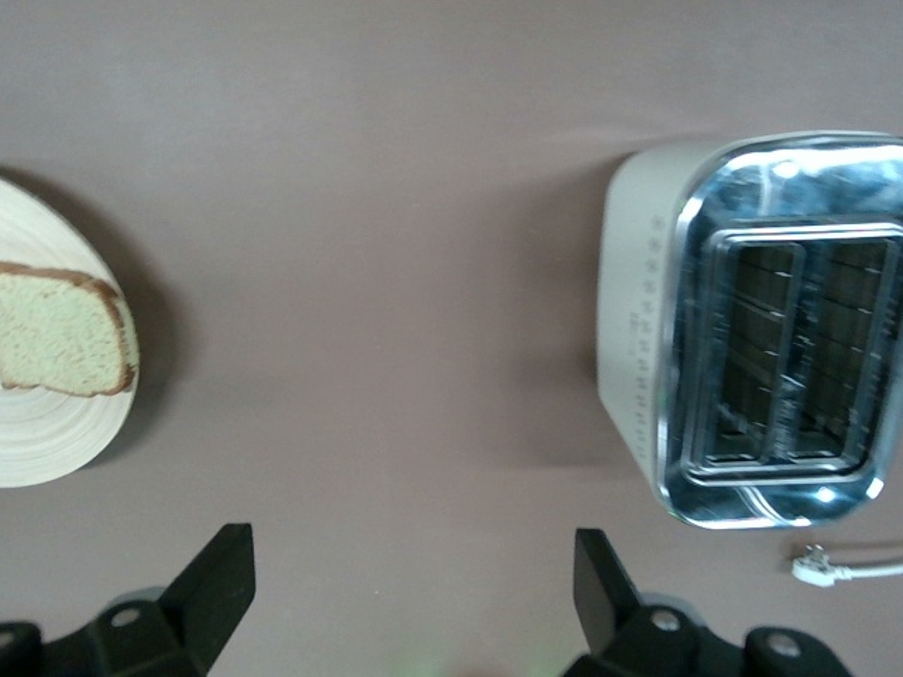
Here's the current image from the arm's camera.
(1) How far left/right must the TCP travel to sit in line with the bread at (67,327) in m?
Solution: 0.313m left
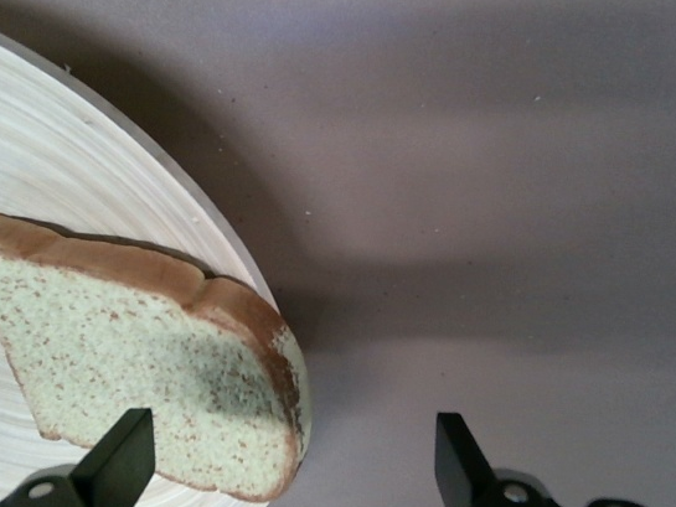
(2) How far left/right must the TCP travel to sit in line with the plate at (27,143) in m?
Solution: 0.088m left
